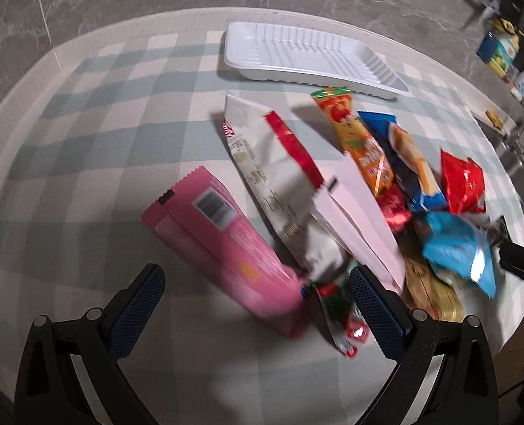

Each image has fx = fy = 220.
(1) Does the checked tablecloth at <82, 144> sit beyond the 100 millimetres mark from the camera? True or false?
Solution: True
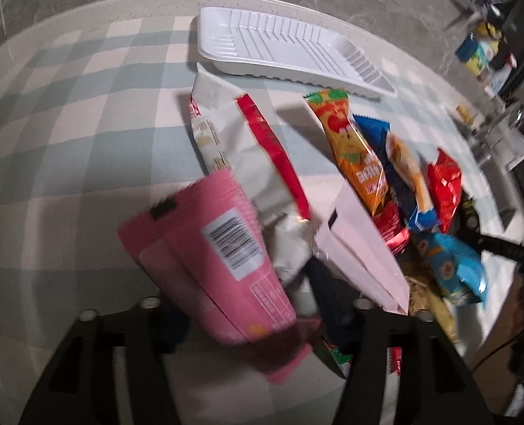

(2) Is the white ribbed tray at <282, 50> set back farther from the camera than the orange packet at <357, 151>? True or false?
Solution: True
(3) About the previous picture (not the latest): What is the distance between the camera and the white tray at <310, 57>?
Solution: About 299 millimetres
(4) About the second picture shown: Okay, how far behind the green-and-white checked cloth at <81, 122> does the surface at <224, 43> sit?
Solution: About 96 millimetres
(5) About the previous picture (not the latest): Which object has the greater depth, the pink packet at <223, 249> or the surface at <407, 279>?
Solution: The surface at <407, 279>
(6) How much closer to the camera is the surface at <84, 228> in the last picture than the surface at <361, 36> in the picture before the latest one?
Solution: 211 millimetres
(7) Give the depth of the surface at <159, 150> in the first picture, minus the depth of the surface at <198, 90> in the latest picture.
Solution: 36 millimetres
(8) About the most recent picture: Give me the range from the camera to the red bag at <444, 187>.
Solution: About 177 millimetres
